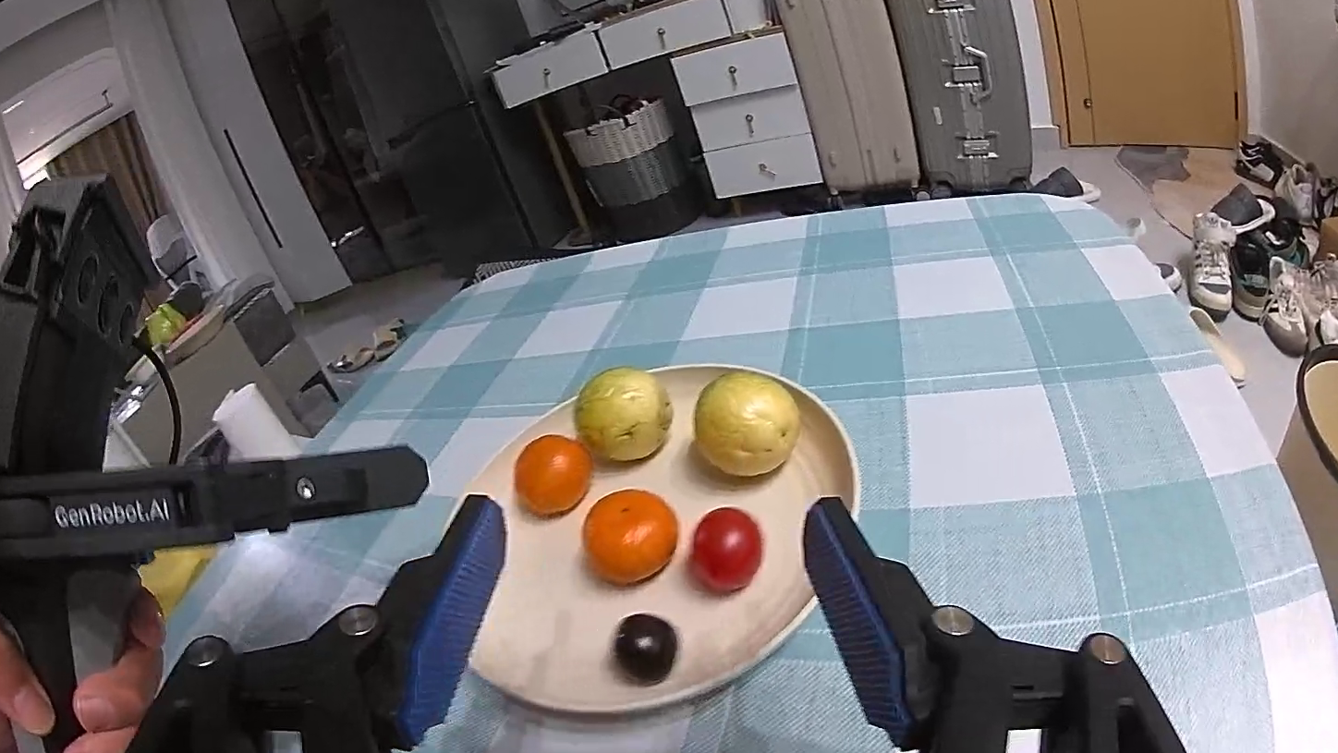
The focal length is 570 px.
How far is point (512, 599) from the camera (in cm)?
26.5
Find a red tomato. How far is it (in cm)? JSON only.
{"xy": [727, 536], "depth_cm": 22.3}
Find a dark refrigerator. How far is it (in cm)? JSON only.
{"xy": [424, 10], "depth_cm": 175.4}
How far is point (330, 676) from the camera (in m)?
0.063
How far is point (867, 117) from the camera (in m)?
1.630
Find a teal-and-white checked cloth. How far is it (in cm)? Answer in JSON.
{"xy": [1066, 465], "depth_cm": 22.6}
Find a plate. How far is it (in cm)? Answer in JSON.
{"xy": [542, 649], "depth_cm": 23.4}
